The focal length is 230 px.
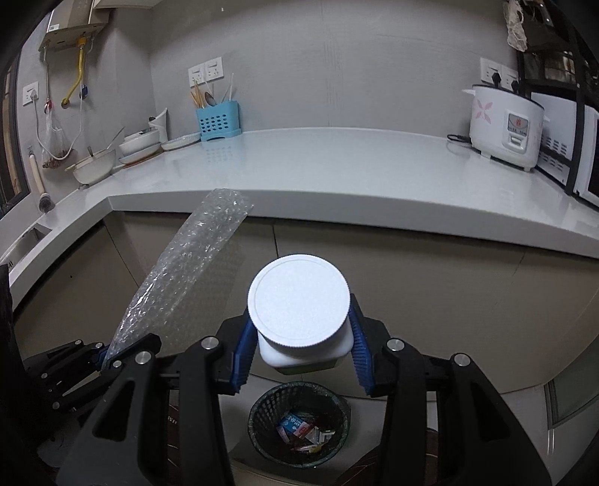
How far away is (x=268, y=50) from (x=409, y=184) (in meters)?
0.693

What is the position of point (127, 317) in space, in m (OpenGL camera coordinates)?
(-0.134, -0.055, -0.130)

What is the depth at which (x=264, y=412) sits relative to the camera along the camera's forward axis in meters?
0.559

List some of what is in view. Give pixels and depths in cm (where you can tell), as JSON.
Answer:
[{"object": "white L-shaped counter", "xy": [337, 168], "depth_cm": 31.4}, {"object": "blue utensil holder", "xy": [218, 122], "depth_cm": 68.5}, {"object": "rice cooker", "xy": [505, 123]}, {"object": "white plastic jar", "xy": [300, 303], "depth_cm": 7.7}, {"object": "dark mesh trash bin", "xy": [300, 423]}]

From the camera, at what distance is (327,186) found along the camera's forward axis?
26.2 centimetres

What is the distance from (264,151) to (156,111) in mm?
808

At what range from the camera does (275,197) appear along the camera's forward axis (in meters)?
0.272

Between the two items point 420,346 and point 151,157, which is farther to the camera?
point 151,157

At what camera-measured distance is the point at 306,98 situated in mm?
646

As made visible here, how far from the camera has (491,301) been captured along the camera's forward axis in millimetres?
286

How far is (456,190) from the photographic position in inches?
9.69

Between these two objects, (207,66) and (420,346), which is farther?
(207,66)

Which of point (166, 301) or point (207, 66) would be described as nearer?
point (166, 301)

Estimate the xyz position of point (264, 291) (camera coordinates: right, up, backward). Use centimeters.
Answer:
(-1.5, -1.7, -8.0)

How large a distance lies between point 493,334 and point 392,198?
0.386 meters

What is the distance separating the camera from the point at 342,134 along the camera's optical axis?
0.571m

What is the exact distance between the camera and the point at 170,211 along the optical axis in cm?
33.5

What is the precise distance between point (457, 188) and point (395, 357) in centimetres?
27.6
